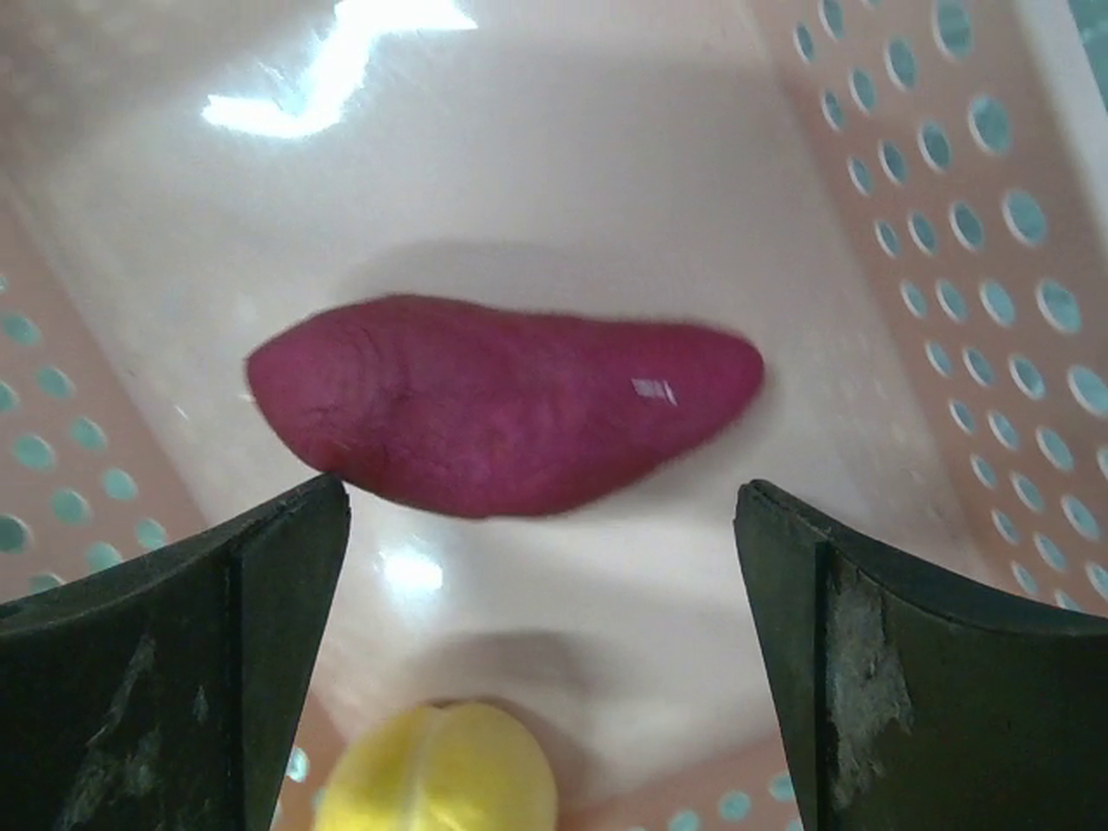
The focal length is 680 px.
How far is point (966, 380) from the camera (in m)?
0.145
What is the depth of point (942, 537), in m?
0.181
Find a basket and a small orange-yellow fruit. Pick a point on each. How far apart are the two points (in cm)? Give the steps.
Basket: pixel (970, 208), depth ≈ 11.4 cm
Small orange-yellow fruit: pixel (444, 771), depth ≈ 16.0 cm
Gap in the image plane ≈ 15.4 cm
Depth gap = 16.0 − 11.4 = 4.6 cm
Straight-line distance = √(gap in the image plane² + depth gap²) = √(15.4² + 4.6²) = 16.1 cm
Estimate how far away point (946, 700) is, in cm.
6.8
